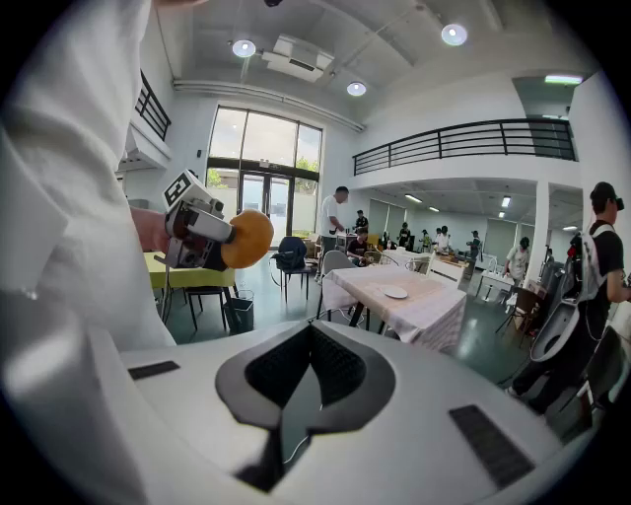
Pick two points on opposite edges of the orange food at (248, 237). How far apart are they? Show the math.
Physical size ≈ 8.5 cm
Edges: (237, 269), (258, 211)
Size in the image = √((258 - 237)² + (269 - 211)²) = 62 px
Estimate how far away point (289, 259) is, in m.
2.01
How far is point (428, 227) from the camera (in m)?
5.85
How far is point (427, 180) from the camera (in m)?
2.84
